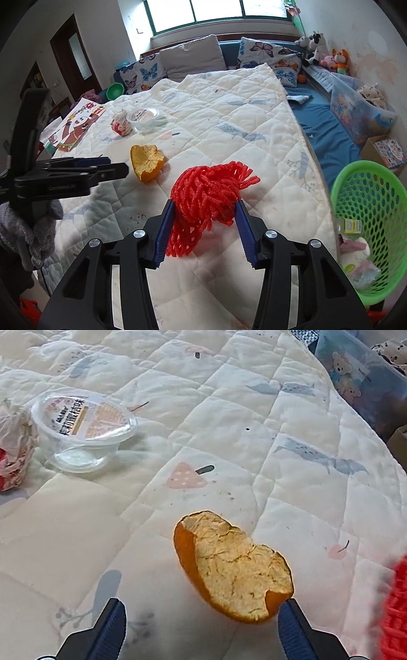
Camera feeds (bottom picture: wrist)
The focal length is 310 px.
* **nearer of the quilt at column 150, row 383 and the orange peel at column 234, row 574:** The orange peel
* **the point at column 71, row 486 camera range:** 19.2cm
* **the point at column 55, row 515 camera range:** 17.6cm
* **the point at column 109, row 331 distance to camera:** 34.0cm
